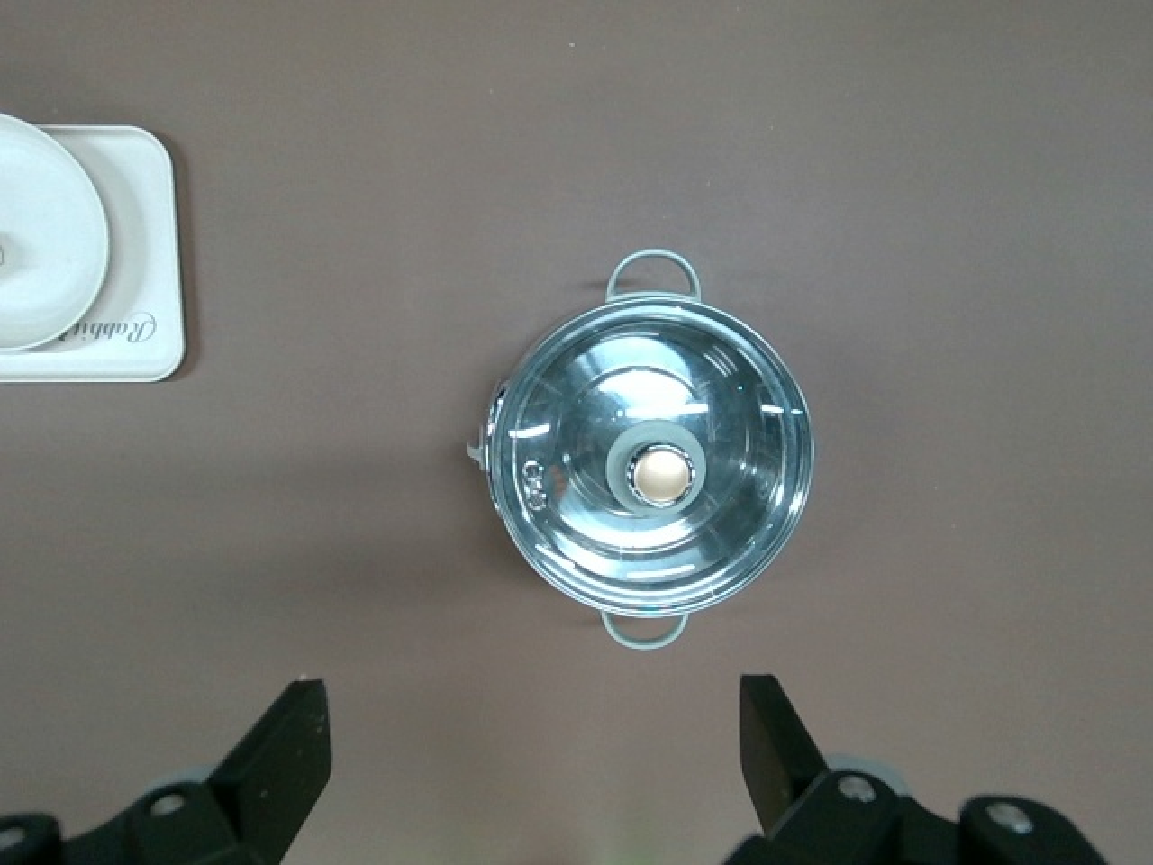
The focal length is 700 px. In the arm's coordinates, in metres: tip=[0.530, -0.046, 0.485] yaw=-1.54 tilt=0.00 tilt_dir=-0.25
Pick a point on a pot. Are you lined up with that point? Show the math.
Pot: pixel (651, 474)
Where the gripper would land: (562, 447)
Gap right in the image ≈ 0.061 m
Gap up in the image ≈ -0.002 m
Image right, in the arm's axes = (cos(yaw), sin(yaw)) = (cos(-1.54), sin(-1.54)) = (0.031, -1.000)
Image up, in the arm's axes = (-sin(yaw), cos(yaw)) = (1.000, 0.031)
Move = gap right * image right + gap up * image up = 0.061 * (0.031, -1.000) + (-0.002) * (1.000, 0.031) = (0.000, -0.061) m
Goal = tip + move = (0.530, -0.046) + (0.000, -0.061) = (0.530, -0.107) m
Distance to move = sqrt(0.000^2 + (-0.061)^2) = 0.061 m
Lined up (within 0.02 m)? 0.061 >= 0.02, so no
